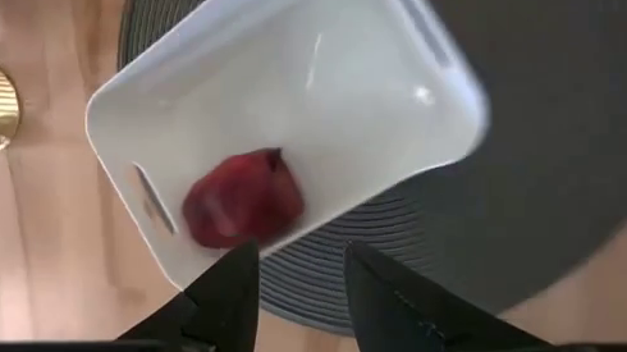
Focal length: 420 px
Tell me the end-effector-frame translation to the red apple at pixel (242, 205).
2.4 cm to the left / 4.2 cm down / 13.4 cm forward
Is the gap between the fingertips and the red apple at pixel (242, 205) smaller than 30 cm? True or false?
True
